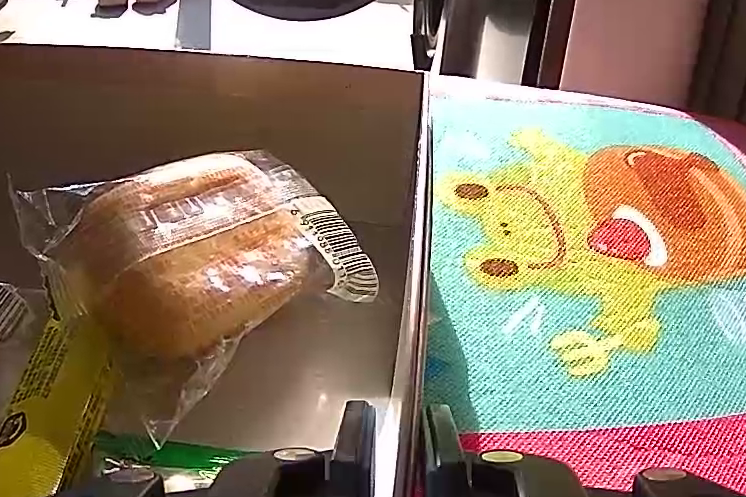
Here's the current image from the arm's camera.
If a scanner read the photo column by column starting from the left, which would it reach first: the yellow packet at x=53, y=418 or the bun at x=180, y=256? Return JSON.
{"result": "the yellow packet"}
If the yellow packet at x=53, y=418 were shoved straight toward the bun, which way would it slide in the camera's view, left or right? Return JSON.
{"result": "right"}
